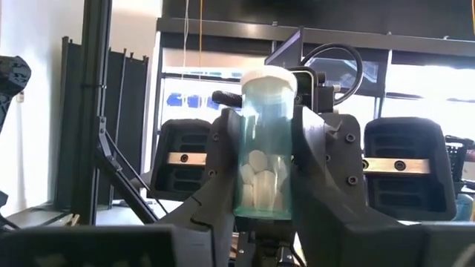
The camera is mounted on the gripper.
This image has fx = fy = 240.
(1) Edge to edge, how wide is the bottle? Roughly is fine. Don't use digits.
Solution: twenty-one millimetres
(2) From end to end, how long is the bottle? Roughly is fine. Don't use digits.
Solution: sixty-one millimetres
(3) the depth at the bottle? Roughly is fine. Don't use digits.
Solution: ninety-six millimetres
